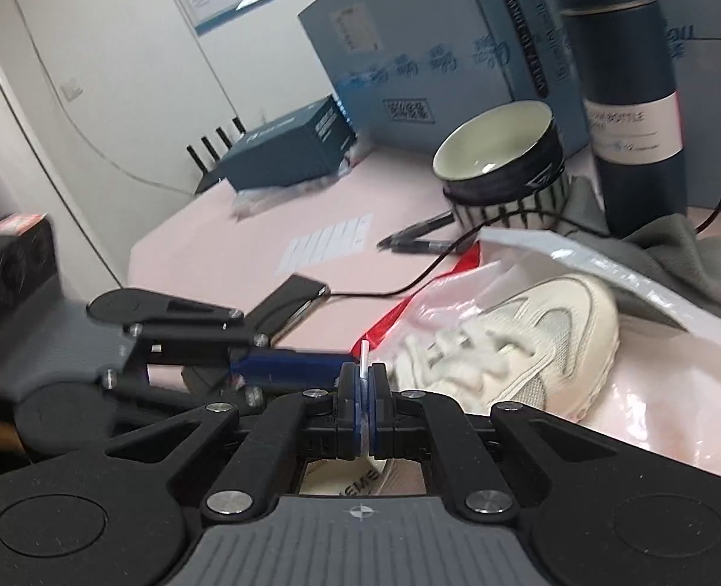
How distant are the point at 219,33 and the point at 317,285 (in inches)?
74.72

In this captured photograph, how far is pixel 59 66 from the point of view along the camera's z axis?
4.760ft

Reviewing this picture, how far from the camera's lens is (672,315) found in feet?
0.62

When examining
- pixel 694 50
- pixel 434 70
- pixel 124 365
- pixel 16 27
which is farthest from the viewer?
pixel 16 27

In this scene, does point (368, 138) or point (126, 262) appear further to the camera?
point (126, 262)

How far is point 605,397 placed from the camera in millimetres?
209

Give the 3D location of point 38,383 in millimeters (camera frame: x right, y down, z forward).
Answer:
(-134, 40, 145)

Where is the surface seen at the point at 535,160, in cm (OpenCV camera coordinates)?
(13.1, -9.8, 30.0)

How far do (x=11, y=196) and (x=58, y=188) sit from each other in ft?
0.72

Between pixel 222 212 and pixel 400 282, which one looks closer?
pixel 400 282

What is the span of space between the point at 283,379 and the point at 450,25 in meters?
0.39

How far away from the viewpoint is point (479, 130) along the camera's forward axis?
0.39 m

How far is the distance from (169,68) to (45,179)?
80.1 cm

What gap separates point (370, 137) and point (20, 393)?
72.0 centimetres

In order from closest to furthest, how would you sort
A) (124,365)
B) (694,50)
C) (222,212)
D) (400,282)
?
(124,365), (694,50), (400,282), (222,212)

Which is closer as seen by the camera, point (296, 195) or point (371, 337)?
point (371, 337)

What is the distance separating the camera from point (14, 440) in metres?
0.17

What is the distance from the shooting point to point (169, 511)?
0.05m

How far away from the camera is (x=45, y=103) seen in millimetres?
1473

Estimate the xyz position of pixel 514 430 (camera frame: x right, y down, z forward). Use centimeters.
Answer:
(2.9, 2.7, 7.8)

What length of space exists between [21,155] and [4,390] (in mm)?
1595

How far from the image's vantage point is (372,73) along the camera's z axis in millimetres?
607

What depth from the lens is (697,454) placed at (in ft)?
0.47
